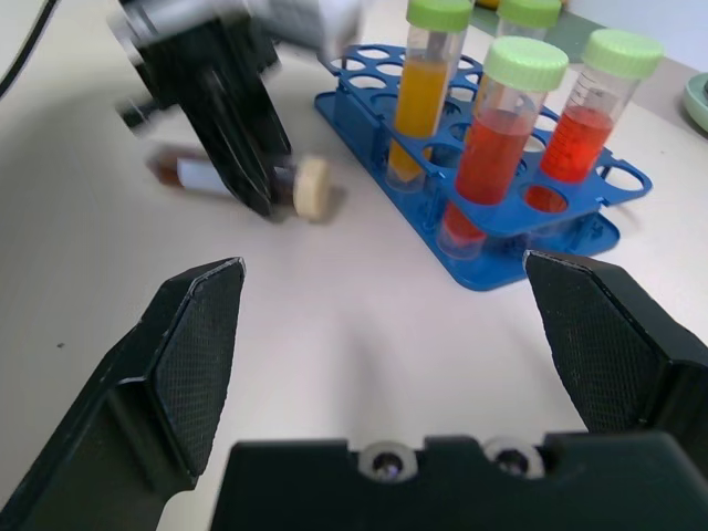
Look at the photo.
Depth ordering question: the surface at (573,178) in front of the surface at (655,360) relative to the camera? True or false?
False
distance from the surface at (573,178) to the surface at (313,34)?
15.7 centimeters
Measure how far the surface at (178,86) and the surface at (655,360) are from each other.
22.5 centimeters
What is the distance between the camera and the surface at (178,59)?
20.9 centimeters
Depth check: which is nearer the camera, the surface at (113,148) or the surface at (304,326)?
The surface at (304,326)
